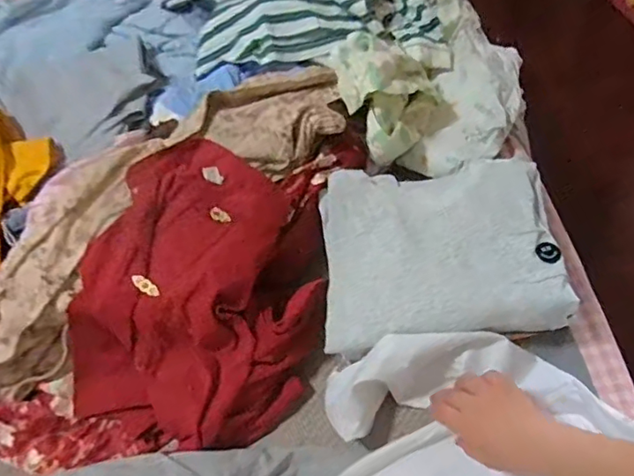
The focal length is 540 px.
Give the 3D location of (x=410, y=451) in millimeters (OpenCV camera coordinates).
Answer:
(105, 234, 577)

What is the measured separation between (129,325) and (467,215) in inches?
16.30

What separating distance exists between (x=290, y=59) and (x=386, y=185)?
291 millimetres

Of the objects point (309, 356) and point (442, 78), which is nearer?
point (309, 356)

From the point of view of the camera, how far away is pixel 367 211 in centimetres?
68.3

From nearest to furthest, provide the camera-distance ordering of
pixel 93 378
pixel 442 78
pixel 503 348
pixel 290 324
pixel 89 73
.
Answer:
pixel 503 348
pixel 290 324
pixel 93 378
pixel 442 78
pixel 89 73

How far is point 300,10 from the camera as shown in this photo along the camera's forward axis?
34.06 inches

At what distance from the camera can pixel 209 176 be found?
0.68m

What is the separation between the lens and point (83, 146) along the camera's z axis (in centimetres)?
89.1

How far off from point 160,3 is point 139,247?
1.971 ft

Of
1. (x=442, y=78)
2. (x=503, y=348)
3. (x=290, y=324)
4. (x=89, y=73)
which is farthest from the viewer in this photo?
(x=89, y=73)

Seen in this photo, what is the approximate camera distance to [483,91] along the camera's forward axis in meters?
0.77

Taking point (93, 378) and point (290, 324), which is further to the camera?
point (93, 378)

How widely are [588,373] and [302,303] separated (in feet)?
1.14

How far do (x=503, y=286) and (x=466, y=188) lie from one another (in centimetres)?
16.6

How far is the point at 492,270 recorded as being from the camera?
58.2 centimetres

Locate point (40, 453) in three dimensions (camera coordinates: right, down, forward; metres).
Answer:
(-0.312, 0.256, 0.722)

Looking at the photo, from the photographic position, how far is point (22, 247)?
73.4cm

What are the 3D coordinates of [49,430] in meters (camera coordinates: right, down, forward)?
(-0.305, 0.232, 0.730)

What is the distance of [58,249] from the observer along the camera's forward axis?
710 millimetres

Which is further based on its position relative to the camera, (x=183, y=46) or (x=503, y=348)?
(x=183, y=46)

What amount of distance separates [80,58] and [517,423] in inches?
33.32

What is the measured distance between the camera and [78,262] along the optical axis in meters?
0.70
